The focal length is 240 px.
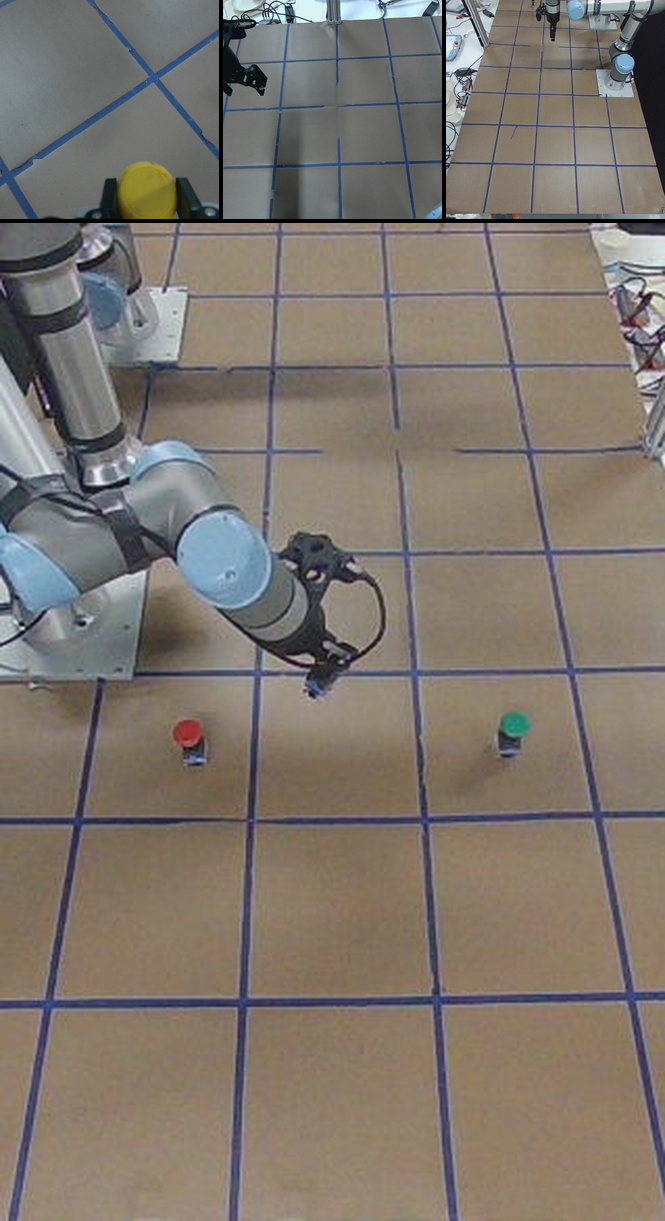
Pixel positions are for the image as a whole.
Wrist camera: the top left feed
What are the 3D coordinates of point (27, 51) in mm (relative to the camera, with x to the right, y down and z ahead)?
(-122, -86, 367)

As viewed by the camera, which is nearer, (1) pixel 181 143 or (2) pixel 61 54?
(1) pixel 181 143

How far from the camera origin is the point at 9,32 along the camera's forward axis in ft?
1.234

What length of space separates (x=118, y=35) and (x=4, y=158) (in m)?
0.240

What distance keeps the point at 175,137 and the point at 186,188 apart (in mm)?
197

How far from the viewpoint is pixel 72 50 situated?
368 mm

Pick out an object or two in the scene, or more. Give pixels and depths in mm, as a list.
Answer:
- yellow button (147, 193): 143 mm

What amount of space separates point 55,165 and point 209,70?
0.263 m

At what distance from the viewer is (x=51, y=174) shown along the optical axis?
31.5cm

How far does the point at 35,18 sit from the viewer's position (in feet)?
1.258

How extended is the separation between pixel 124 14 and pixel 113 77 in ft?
0.371

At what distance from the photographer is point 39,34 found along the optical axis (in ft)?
1.230

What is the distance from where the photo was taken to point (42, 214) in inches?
11.87

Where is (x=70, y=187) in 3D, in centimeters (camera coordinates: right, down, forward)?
(-4.9, 9.9, 31.1)

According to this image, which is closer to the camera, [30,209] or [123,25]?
[30,209]

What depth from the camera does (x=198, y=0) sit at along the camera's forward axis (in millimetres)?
397

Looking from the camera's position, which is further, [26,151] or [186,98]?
[186,98]

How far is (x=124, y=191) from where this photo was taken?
143 mm
